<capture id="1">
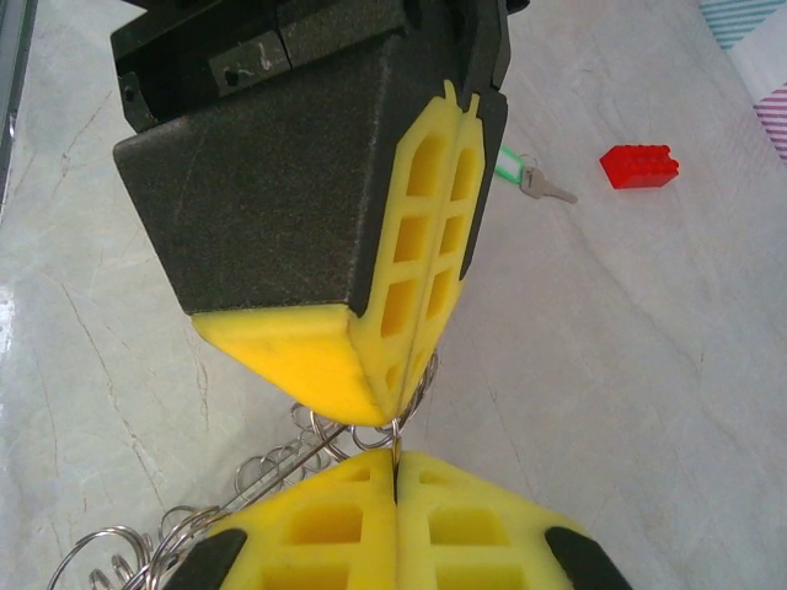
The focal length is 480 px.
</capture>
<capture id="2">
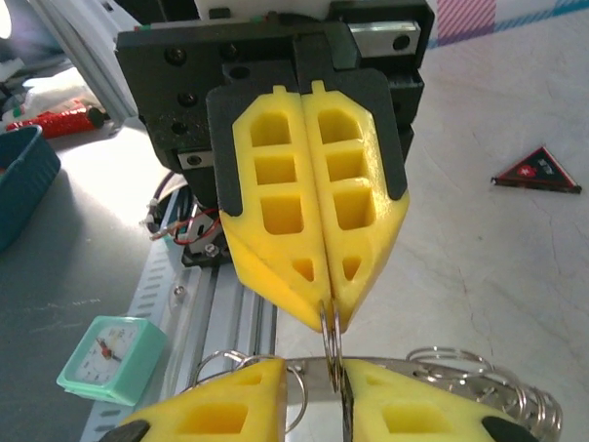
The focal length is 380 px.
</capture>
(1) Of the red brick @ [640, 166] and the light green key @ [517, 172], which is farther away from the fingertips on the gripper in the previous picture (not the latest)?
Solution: red brick
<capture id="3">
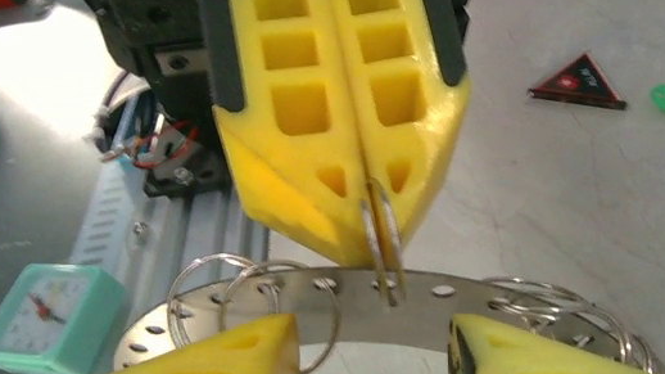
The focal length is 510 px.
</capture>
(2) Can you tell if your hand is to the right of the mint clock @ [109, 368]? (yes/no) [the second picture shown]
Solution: Yes.
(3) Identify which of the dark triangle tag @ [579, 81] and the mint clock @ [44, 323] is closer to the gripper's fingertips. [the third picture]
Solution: mint clock
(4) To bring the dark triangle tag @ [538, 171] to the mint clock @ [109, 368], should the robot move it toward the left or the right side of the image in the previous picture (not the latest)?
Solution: left
